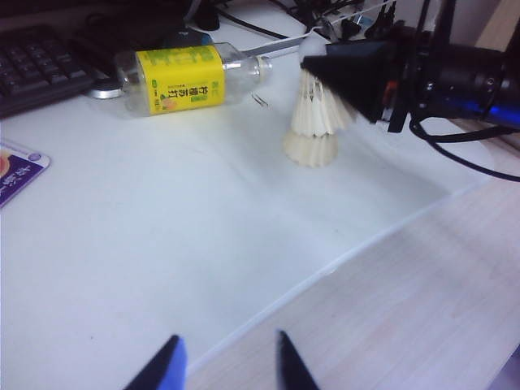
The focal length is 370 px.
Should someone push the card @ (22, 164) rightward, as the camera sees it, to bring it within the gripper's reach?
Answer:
yes
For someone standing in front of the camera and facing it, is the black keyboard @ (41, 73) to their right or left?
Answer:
right
